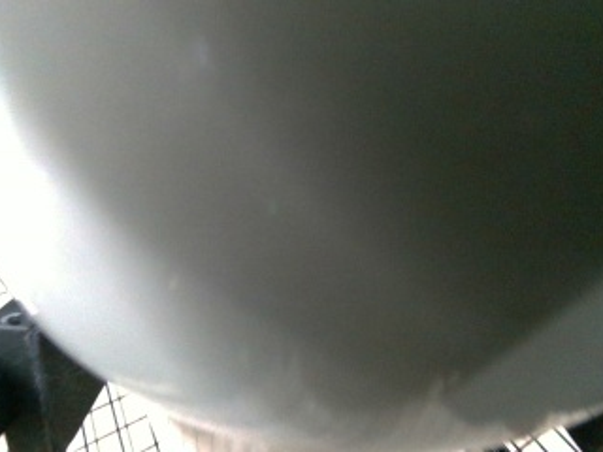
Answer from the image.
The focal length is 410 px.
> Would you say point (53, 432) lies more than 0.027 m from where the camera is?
yes
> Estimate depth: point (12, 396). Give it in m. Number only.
0.064
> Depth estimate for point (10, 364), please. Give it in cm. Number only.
6.3
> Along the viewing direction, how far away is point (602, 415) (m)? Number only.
0.072
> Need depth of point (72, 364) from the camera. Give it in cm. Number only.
7.1
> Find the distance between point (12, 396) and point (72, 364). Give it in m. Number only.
0.010
